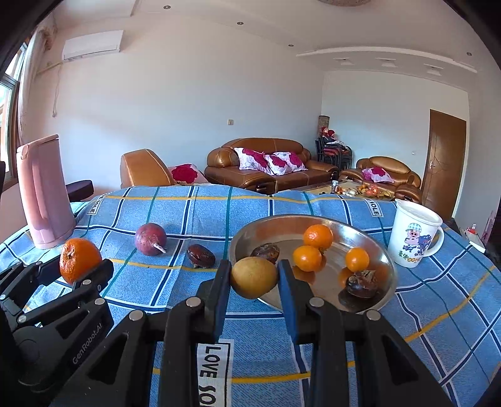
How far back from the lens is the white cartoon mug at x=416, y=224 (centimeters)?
It's 22.1 centimeters away.

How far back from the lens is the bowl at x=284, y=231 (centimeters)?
It's 33.2 centimeters away.

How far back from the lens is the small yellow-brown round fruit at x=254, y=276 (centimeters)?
It's 10.6 centimeters away.

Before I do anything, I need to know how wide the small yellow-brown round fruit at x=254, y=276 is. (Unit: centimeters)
About 2.8 centimeters, judging by the image.

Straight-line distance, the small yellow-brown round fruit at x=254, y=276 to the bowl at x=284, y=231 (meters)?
roughly 0.232 meters

